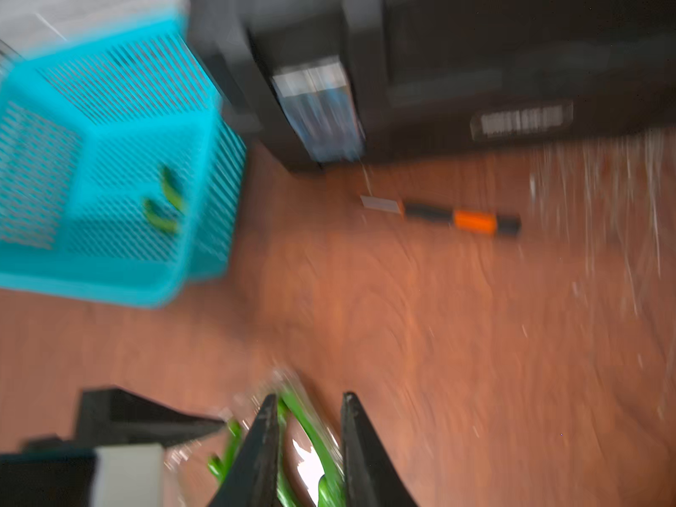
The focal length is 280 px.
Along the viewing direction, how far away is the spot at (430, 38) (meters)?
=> About 0.152 m.
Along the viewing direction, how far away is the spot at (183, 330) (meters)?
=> About 0.308 m.
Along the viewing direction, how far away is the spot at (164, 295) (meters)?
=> About 0.201 m.
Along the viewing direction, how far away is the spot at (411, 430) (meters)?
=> About 0.239 m.
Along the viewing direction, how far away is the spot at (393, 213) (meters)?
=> About 0.280 m.
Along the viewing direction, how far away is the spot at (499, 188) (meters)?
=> About 0.263 m.
